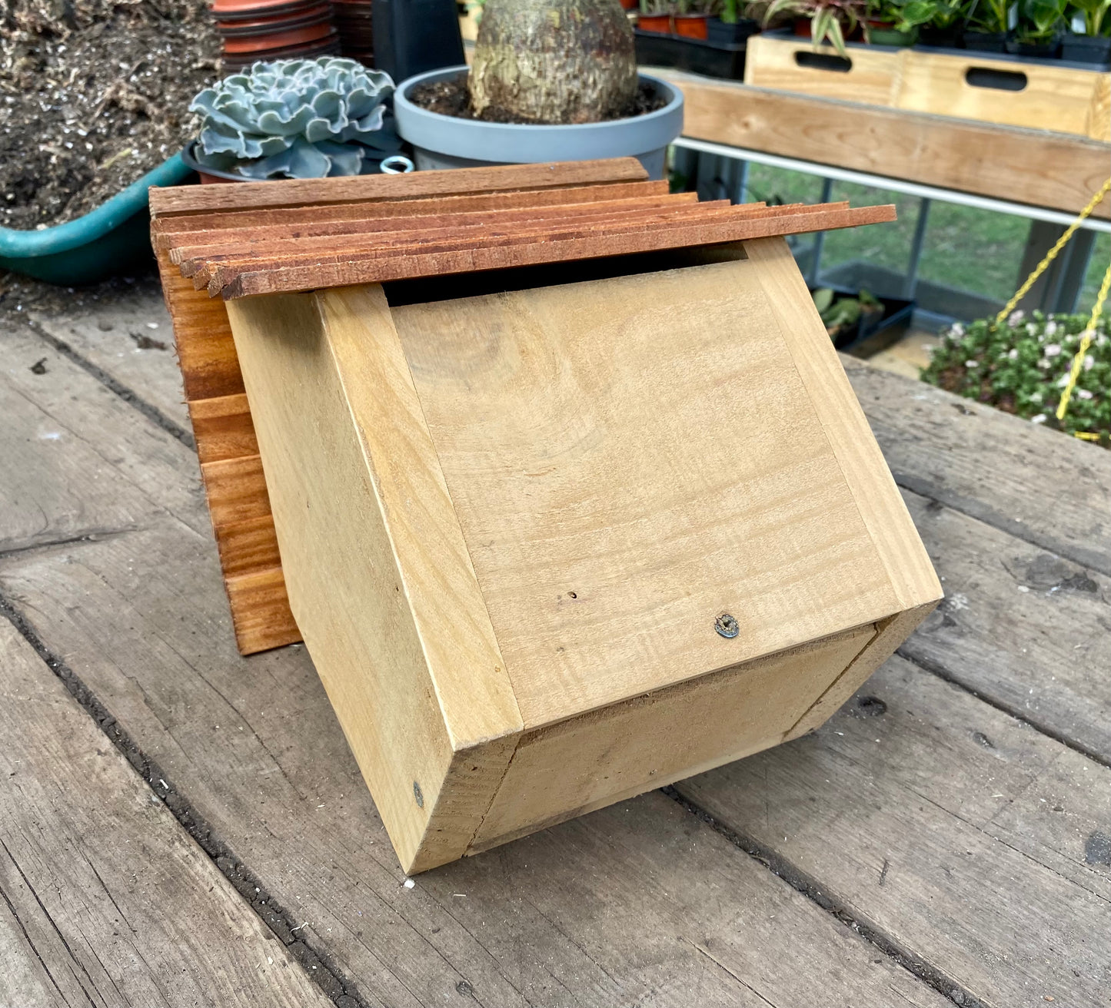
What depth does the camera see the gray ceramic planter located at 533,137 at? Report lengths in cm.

117.6cm

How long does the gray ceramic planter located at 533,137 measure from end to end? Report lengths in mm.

215mm

